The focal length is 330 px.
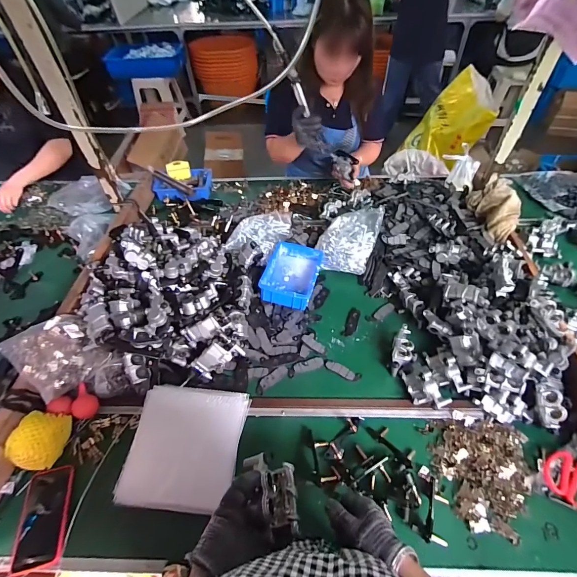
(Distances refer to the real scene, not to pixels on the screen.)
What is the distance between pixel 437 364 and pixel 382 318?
0.570ft

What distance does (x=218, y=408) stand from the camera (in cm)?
70.5

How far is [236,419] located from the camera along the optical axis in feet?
2.29

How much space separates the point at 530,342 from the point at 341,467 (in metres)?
0.49

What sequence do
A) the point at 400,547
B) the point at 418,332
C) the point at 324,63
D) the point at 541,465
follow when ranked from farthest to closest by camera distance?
the point at 324,63 → the point at 418,332 → the point at 541,465 → the point at 400,547

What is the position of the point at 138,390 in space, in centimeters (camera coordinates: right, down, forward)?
(-33.0, 22.6, 75.4)

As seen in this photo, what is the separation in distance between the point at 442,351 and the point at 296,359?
34.6 cm

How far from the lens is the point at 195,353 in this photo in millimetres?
790

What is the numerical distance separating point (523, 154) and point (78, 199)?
249.2cm

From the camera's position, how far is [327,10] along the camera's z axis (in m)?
0.94

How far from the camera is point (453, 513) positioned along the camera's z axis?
0.61 metres

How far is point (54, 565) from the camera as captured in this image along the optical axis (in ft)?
1.95

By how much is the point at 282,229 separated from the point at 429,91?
6.796 ft

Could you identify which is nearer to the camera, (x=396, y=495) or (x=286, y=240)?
(x=396, y=495)

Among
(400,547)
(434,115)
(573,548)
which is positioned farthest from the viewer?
(434,115)

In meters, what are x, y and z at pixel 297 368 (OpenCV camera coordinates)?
(0.023, 0.192, 0.804)

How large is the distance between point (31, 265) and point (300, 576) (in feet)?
3.89

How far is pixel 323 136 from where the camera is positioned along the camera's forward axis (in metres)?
1.16

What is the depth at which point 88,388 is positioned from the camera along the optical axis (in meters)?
0.77

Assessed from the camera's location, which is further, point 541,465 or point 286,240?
point 286,240

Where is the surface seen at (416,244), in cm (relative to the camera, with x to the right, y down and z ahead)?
(38.0, -13.2, 96.9)

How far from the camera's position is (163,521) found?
664 millimetres

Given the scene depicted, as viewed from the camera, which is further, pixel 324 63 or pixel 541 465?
pixel 324 63
